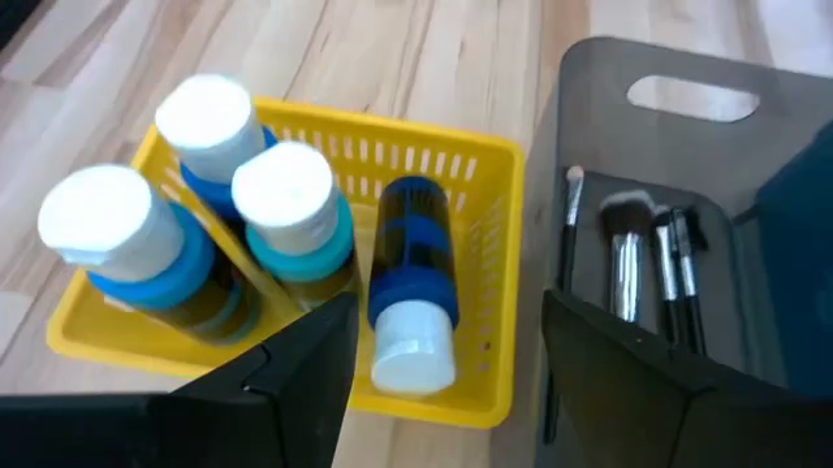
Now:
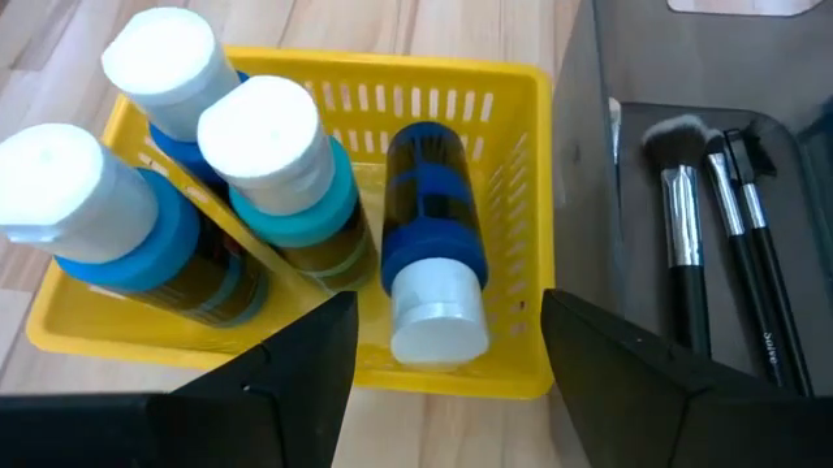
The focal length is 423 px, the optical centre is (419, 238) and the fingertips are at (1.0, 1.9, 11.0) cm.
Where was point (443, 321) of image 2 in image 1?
[418, 356]
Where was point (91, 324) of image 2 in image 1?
[101, 333]
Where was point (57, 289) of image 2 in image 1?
[78, 299]
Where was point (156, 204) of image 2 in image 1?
[183, 237]
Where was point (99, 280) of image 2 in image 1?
[124, 296]
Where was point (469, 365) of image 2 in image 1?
[436, 396]
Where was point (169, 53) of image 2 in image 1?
[214, 115]
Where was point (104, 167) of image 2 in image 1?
[152, 206]
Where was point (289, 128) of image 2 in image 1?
[309, 188]
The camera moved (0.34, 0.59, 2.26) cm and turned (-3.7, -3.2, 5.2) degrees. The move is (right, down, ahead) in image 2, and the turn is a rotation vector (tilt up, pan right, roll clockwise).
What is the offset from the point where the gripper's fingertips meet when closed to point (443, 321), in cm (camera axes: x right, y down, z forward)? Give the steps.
Same point in image 1: (418, 356)
Lens distortion: small
With the camera's turn undone = (418, 356) rotated by (3.7, 3.2, -5.2) degrees = (451, 326)
Disparity in x = 451 - 443 = 8 px, too small to triangulate
Estimated depth ≈ 10.7 cm
Right of the camera = (x - centre x) * depth / focal length = (443 - 419) * 10.7 / 423 = 0.6 cm
Down from the camera = (y - centre y) * depth / focal length = (321 - 238) * 10.7 / 423 = 2.1 cm
Offset = (right, down, depth) - fingertips = (0.6, 2.1, 10.7) - (1.0, 1.9, 11.0) = (-0.4, 0.2, -0.3) cm
Is that point where the fingertips would close? yes
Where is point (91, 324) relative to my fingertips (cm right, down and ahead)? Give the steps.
Same point in image 1: (101, 333)
Lens distortion: small
With the camera's turn undone = (101, 333) rotated by (3.7, 3.2, -5.2) degrees = (149, 327)
Disparity in x = 149 - 91 = 58 px
Pixels from centre = 149 - 419 = -270 px
Depth = (focal length * move right - pixels from centre * move ahead) / disparity = (423 * 0.34 - (-270) * 2.26) / 58 = (143.82 - (-610.2)) / 58 = 754.02 / 58 = 13.0 cm
Right of the camera = (x - centre x) * depth / focal length = (91 - 419) * 13.0 / 423 = -10.1 cm
Down from the camera = (y - centre y) * depth / focal length = (324 - 238) * 13.0 / 423 = 2.6 cm
Offset = (right, down, depth) - fingertips = (-10.1, 2.6, 13.0) - (1.0, 1.9, 11.0) = (-11.1, 0.7, 2.0) cm
Is that point where the fingertips would close? no
